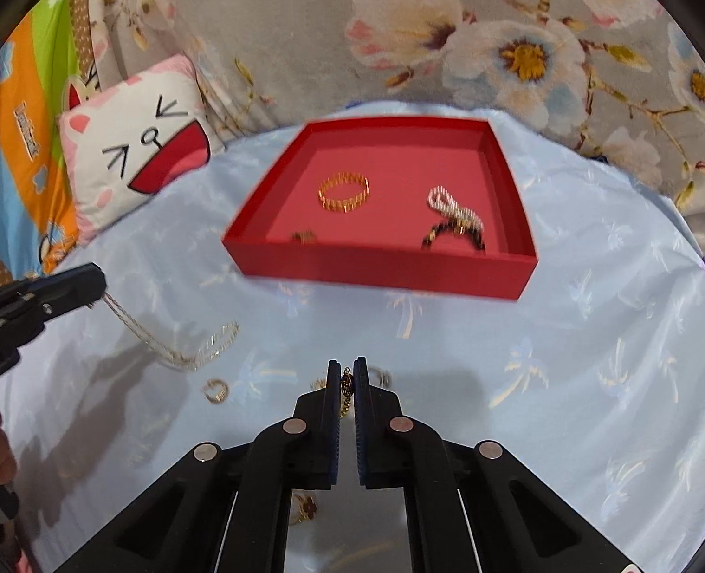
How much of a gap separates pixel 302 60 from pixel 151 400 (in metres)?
0.515

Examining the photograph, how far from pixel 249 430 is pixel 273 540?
132 mm

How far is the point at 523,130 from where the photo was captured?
306mm

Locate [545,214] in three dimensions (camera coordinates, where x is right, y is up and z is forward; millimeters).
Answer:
(204, 78, 249)

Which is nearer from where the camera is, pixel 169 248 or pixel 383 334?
pixel 383 334

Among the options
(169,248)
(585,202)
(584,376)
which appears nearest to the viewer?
(584,376)

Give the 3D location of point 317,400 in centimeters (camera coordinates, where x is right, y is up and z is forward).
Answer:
(-1.2, -3.9, 9.2)

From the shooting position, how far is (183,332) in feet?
0.702

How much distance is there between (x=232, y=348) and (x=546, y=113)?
0.488 m

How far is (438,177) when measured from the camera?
0.300 metres

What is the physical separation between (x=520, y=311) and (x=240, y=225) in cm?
24.2

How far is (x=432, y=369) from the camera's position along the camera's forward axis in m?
0.172

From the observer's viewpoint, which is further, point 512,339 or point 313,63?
point 313,63

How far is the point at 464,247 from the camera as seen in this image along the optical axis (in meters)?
0.235

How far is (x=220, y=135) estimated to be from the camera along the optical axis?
1.814 feet

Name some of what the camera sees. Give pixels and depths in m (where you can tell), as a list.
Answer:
- cartoon cat cushion (137, 145): 0.380 m
- red tray (383, 270): 0.203 m
- gold bangle (344, 193)
- gold ring (216, 389)
- gold chain (346, 386)

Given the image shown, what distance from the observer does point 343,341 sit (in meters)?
0.195

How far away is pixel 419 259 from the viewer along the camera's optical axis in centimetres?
18.6
